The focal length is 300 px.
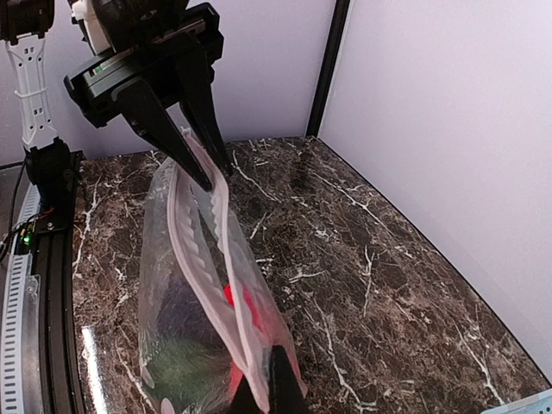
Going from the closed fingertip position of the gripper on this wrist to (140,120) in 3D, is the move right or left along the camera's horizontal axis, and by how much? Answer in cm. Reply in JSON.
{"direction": "left", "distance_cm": 6.9}

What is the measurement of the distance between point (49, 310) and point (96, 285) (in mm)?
87

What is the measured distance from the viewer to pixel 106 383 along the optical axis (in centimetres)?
28.6

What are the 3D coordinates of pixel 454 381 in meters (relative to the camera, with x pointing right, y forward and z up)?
(0.295, 0.345, -0.274)

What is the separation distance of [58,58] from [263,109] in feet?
1.948

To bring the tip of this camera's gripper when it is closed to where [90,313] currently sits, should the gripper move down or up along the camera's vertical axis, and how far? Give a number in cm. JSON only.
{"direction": "down", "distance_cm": 10.1}

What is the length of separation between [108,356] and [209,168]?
316 mm

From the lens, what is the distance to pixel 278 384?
0.225 ft

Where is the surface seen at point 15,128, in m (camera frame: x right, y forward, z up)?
(-0.651, 0.551, 0.206)

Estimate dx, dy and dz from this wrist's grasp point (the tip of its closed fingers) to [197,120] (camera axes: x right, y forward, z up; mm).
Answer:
(-40, 64, 101)

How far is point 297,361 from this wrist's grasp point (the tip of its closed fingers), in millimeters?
312

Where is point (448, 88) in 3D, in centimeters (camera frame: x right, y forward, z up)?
(38.7, 51.9, 25.6)

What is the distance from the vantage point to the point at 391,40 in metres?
0.621

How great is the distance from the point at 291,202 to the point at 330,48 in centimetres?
51.3

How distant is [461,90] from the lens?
0.491 meters

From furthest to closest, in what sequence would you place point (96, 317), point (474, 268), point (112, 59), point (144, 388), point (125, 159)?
point (125, 159) → point (474, 268) → point (96, 317) → point (144, 388) → point (112, 59)

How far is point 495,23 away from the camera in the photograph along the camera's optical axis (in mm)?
376

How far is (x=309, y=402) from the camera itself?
318 mm

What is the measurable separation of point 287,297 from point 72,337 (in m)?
0.329

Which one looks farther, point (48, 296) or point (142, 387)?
point (48, 296)

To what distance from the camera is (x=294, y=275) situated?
1.577ft

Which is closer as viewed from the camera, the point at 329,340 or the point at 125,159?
the point at 329,340

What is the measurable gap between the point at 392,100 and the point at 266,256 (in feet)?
1.645

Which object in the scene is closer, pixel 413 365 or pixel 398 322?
pixel 413 365

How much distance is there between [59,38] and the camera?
48.8cm

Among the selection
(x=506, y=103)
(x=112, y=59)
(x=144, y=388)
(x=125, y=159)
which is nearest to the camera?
(x=112, y=59)

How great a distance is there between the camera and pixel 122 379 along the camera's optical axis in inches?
11.69
